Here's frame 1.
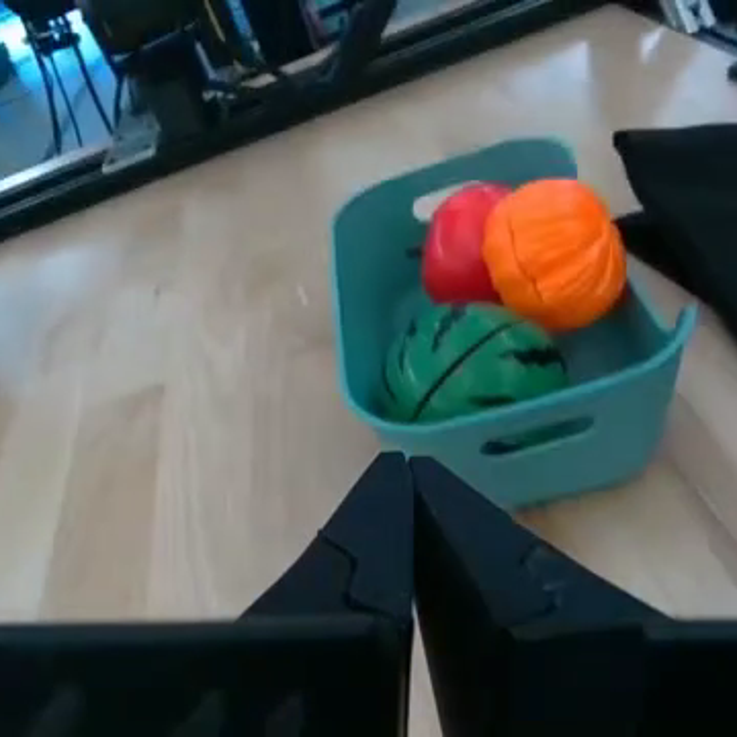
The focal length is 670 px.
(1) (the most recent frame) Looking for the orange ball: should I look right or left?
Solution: Right.
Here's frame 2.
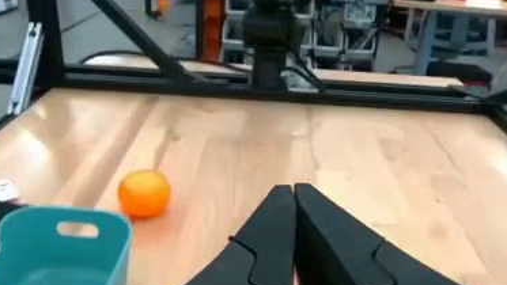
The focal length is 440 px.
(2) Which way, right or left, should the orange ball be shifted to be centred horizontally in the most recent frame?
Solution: Right.
